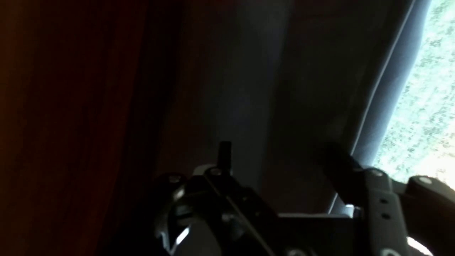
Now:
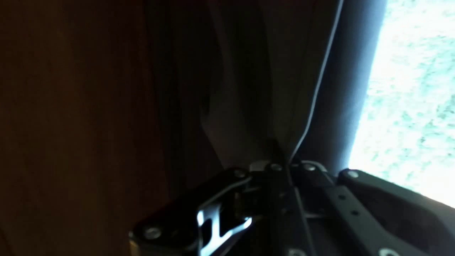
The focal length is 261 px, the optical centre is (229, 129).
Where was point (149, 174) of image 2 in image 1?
[72, 207]
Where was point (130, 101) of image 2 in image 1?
[80, 112]
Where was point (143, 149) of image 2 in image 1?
[76, 174]
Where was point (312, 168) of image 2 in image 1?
on the gripper
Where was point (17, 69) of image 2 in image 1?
out of view
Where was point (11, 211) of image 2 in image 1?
out of view
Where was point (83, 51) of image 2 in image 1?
[41, 37]
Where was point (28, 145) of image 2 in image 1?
out of view
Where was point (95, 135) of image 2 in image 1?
[16, 143]
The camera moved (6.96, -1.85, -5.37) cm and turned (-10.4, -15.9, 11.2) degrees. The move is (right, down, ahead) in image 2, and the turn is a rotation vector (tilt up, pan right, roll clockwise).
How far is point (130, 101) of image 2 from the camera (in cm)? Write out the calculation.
In image 1: (80, 112)
Lens distortion: small
Without the rotation = (80, 112) rotated by (10.4, 15.9, -11.2) degrees = (158, 88)
Shift in x = 158 - 130 = 28 px
Pixels from centre = 158 - 229 = -71 px
Depth = (focal length × move right - pixels from centre × move ahead) / shift = (261 × 6.96 - (-71) × (-5.37)) / 28 = (1816.56 - 381.27) / 28 = 1435.29 / 28 = 51.3 cm
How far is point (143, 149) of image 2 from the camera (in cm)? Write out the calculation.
In image 1: (76, 174)
Lens distortion: small
Without the rotation = (76, 174) rotated by (10.4, 15.9, -11.2) degrees = (169, 143)
Shift in x = 169 - 143 = 26 px
Pixels from centre = 169 - 229 = -60 px
Depth = (focal length × move right - pixels from centre × move ahead) / shift = (261 × 6.96 - (-60) × (-5.37)) / 26 = (1816.56 - 322.2) / 26 = 1494.36 / 26 = 57.5 cm
